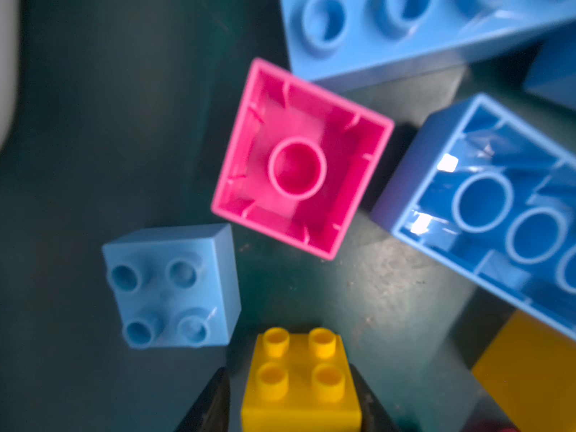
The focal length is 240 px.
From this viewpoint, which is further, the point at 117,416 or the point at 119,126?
the point at 117,416

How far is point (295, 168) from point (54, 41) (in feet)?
0.249

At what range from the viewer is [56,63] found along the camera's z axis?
73 millimetres

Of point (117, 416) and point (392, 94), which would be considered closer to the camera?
point (392, 94)

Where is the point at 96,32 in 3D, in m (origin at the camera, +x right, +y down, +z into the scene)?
(-0.054, -0.048, 0.071)

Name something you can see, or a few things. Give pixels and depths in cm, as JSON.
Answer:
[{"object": "upturned pink brick", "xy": [303, 157], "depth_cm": 7.5}, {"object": "yellow brick", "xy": [301, 392], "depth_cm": 6.7}]

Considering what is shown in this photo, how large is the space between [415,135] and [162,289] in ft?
0.276

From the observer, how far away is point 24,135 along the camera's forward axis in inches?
3.03

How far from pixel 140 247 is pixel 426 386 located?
0.113m

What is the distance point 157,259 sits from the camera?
2.55 inches

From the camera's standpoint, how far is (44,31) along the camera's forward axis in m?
0.071

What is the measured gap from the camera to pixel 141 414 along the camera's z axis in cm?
9.9

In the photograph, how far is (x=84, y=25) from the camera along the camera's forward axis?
0.233 feet

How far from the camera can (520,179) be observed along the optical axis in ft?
0.221

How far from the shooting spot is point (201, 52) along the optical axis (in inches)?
2.84

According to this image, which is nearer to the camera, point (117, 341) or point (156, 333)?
point (156, 333)

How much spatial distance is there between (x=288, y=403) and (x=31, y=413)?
5.01 inches

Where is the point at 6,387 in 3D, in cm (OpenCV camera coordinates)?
(-12.4, 7.0, 9.9)
